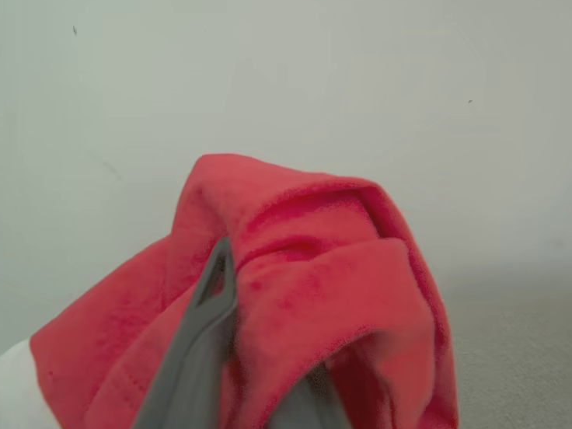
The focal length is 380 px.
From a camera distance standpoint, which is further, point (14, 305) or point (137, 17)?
point (14, 305)

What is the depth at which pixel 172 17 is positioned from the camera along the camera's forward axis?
1.368 ft

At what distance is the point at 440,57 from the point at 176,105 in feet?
1.11

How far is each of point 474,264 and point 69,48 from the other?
69.2 centimetres

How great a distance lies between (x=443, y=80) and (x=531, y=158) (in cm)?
20.7

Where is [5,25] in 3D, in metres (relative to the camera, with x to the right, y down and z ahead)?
(-0.304, -0.207, 0.382)

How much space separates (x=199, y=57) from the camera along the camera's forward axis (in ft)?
1.45

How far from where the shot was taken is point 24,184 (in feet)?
1.51

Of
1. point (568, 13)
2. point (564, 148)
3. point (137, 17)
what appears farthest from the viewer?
point (564, 148)

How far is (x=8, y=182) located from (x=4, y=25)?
0.19 m

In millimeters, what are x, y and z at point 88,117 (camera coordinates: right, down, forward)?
(-241, -118, 444)

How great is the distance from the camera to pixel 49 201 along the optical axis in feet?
1.57

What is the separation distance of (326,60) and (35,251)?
47.1cm

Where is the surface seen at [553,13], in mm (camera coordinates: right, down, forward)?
(341, -257, 505)

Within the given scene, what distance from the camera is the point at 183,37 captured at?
429mm

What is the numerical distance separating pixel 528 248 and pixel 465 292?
5.16 inches

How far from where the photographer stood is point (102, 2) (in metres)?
0.40

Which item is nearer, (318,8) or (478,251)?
(318,8)

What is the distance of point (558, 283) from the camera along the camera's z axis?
0.76 metres

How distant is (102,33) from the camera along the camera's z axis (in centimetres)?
40.8

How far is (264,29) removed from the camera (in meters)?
0.44

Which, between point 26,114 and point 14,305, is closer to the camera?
point 26,114

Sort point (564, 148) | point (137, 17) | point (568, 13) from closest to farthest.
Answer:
1. point (137, 17)
2. point (568, 13)
3. point (564, 148)
